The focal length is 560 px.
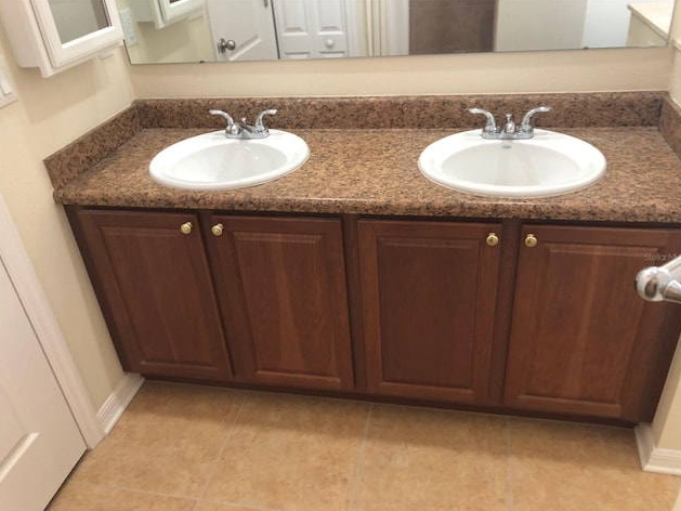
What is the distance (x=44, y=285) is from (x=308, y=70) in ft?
3.38

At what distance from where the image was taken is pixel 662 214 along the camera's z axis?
126cm

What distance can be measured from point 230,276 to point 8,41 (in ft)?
2.68

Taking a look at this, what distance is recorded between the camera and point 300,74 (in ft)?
5.98

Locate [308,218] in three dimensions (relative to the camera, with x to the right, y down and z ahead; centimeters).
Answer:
(-9, -10, 147)

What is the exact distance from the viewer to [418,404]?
1.86 metres

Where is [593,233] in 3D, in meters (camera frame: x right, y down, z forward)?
(0.61, -0.05, 1.33)

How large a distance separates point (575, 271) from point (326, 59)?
100cm

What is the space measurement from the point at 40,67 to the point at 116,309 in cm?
75

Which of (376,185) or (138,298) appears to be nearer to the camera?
(376,185)

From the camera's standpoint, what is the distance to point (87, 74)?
1.70 metres

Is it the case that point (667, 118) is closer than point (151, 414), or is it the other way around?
point (667, 118)

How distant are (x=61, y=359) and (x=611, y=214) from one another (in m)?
1.53

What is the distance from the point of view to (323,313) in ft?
5.36

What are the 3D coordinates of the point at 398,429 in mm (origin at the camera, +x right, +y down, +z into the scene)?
(191, 567, 1812)

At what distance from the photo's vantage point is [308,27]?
1739 mm

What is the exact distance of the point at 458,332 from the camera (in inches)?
62.1

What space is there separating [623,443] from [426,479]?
618 mm

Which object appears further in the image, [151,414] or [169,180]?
[151,414]

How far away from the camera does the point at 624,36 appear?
62.3 inches

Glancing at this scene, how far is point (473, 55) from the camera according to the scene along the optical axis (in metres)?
1.69
